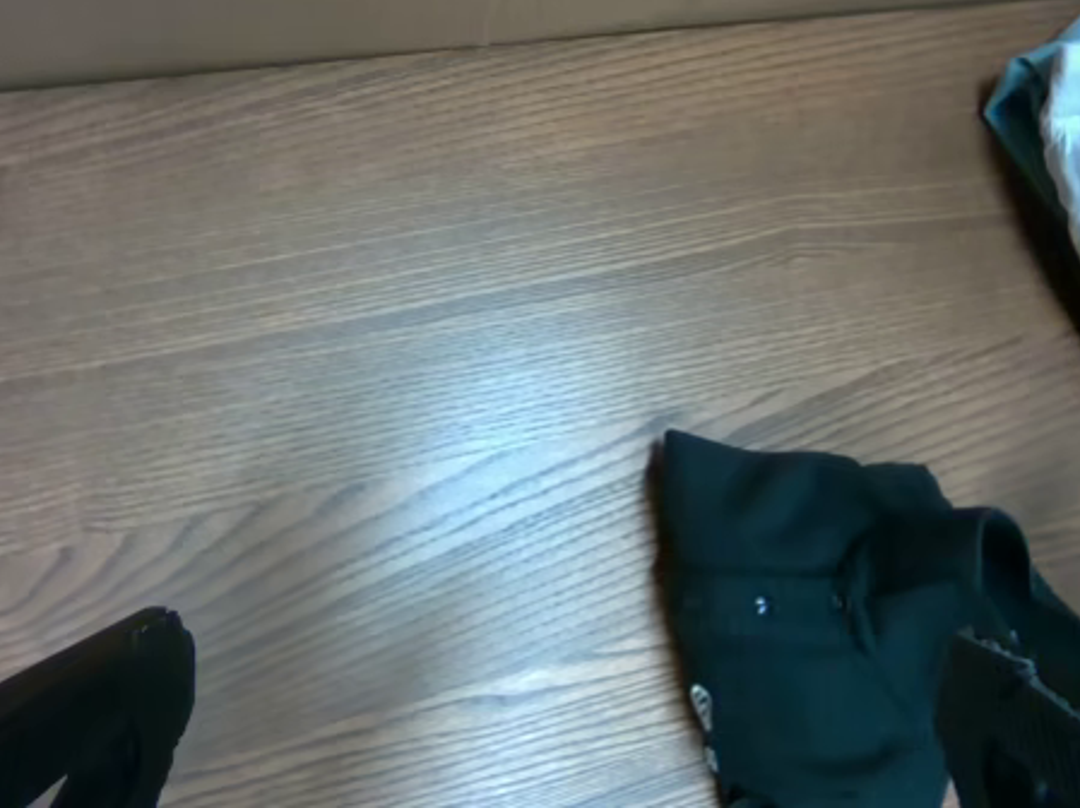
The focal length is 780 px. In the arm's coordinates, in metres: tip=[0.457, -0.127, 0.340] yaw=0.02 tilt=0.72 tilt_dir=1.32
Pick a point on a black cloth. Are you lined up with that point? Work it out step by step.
Black cloth: at (833, 571)
Spot straight below the gripper: (422, 583)
Error right in the picture ~ 0.209 m
Error up in the picture ~ 0.008 m
Picture right, in the arm's axes = (cos(yaw), sin(yaw)) = (cos(0.02), sin(0.02)) = (1.000, 0.020)
Picture up, in the arm's axes = (-sin(yaw), cos(yaw)) = (-0.020, 1.000)
Move = error right * picture right + error up * picture up = 0.209 * (1.000, 0.020) + 0.008 * (-0.020, 1.000) = (0.209, 0.012) m
Goal = tip + move = (0.457, -0.127) + (0.209, 0.012) = (0.666, -0.115) m
Distance to move = sqrt(0.209**2 + 0.012**2) = 0.209 m
Lined up (within 0.02 m)? 0.209 >= 0.02, so no
